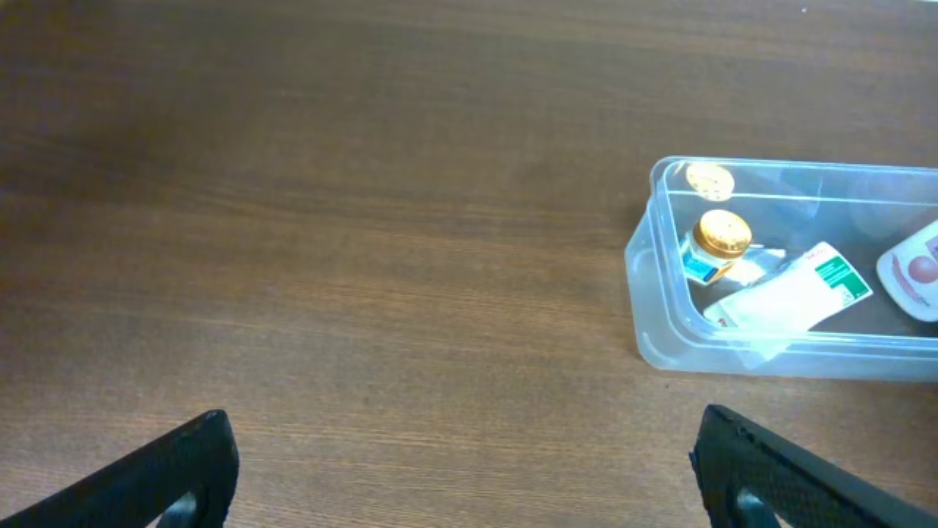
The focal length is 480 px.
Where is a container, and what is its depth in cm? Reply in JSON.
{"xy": [847, 206], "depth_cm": 35.9}
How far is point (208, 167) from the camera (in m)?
0.429
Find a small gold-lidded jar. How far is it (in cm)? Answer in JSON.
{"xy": [714, 244], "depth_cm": 35.2}
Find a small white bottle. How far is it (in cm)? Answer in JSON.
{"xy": [906, 264], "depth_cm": 37.0}
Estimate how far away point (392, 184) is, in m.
0.430
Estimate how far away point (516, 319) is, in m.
0.373
